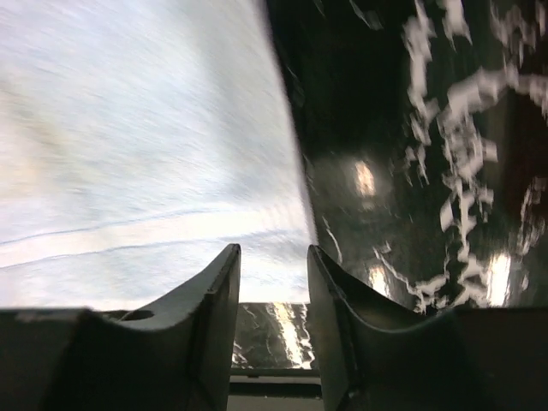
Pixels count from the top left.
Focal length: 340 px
depth reading for point (71, 344): 1.4 inches
range point (497, 385) to point (519, 82): 6.8 inches
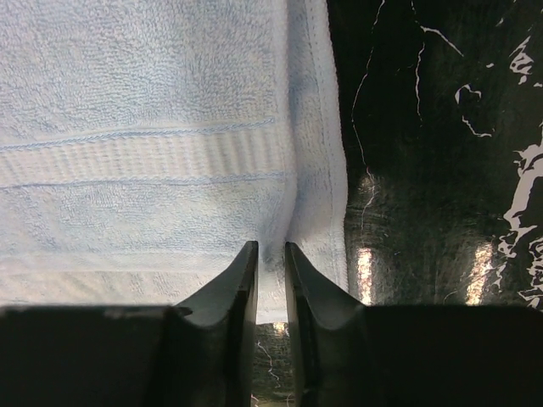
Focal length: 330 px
depth reading for point (291, 183): 5.8 inches
range point (486, 55) to point (503, 69): 0.3 inches
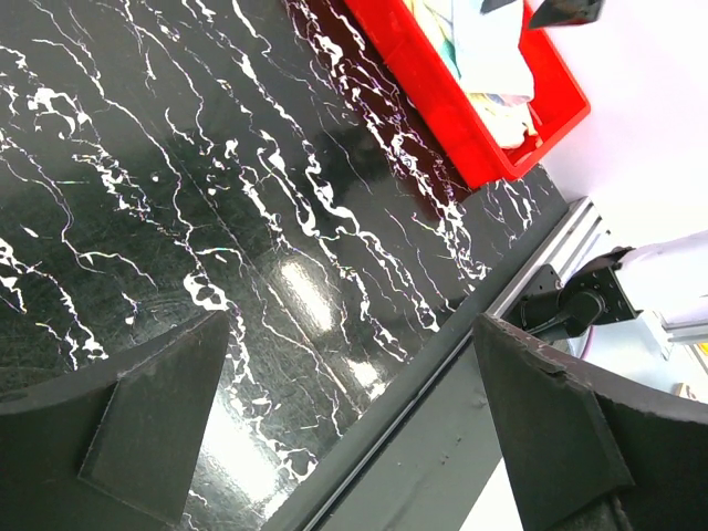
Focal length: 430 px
depth reading for point (613, 487): 2.8 inches
range point (289, 76) to point (613, 487): 19.6 inches
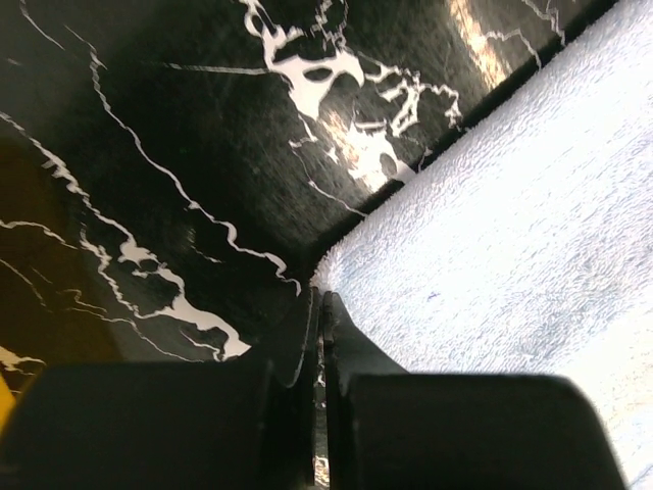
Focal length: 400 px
depth reading for point (585, 44): 6.1 inches
range point (539, 351) to point (456, 168): 4.5 inches
